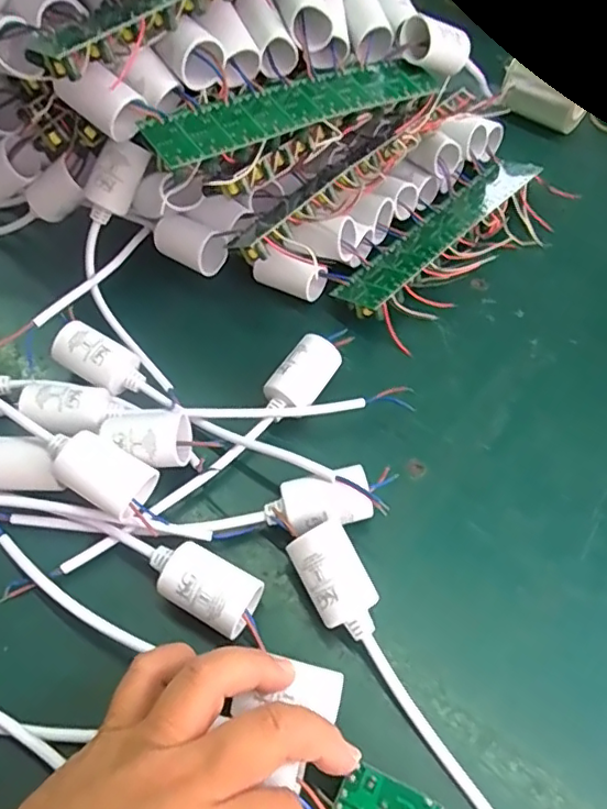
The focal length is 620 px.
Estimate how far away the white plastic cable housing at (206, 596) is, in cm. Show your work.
Opposite edges: (152, 554), (251, 614)
Real size: about 5.5 cm
Apparent size = sqrt((251 - 152)^2 + (614 - 554)^2) = 116 px
Depth = focal length * real size / apparent size = 620 * 5.5 / 116 = 29.4 cm
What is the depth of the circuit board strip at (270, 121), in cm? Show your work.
Opposite edges: (153, 149), (423, 70)
Real size: about 16.5 cm
Apparent size = sqrt((423 - 153)^2 + (149 - 70)^2) = 281 px
Depth = focal length * real size / apparent size = 620 * 16.5 / 281 = 36.4 cm
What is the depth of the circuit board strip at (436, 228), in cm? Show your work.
Opposite edges: (350, 304), (522, 163)
Real size: about 15.6 cm
Apparent size = sqrt((522 - 350)^2 + (304 - 163)^2) = 222 px
Depth = focal length * real size / apparent size = 620 * 15.6 / 222 = 43.6 cm
